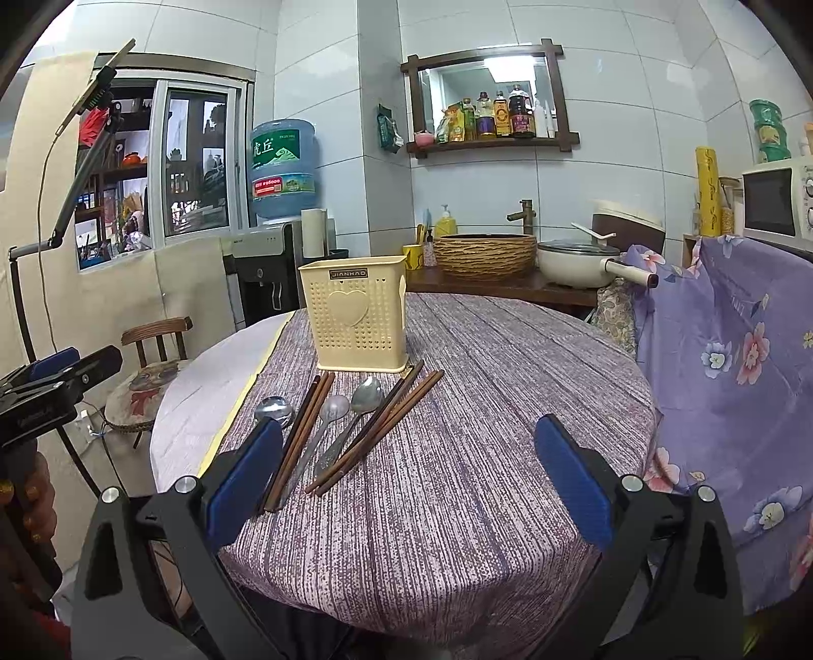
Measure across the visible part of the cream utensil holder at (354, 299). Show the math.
Real size ~ 13.5 cm
Edge pixels: (309, 315), (405, 313)
Apparent size = sqrt((405 - 309)**2 + (315 - 313)**2) = 96 px
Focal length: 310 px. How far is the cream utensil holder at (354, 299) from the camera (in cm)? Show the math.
Depth = focal length * real size / apparent size = 310 * 13.5 / 96 = 43.6 cm
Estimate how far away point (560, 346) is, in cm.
47.4
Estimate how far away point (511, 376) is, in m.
0.399
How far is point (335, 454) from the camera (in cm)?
27.4
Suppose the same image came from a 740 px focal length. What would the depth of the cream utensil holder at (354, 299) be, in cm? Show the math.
Depth = focal length * real size / apparent size = 740 * 13.5 / 96 = 104.1 cm
